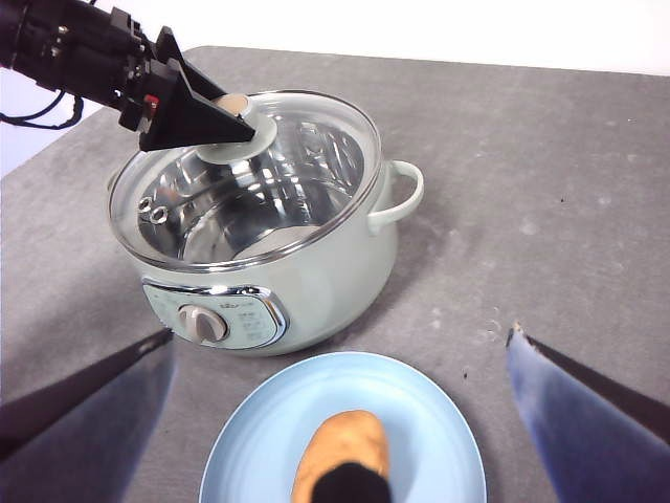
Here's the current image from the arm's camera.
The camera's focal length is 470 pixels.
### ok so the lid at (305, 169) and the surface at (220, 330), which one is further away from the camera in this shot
lid at (305, 169)

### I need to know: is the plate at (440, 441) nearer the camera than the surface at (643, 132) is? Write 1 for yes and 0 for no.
1

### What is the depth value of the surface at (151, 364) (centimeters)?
10.9

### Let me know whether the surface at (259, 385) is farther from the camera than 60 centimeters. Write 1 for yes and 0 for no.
0

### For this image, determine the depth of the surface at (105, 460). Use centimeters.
9.3

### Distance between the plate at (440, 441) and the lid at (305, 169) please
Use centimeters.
29.5

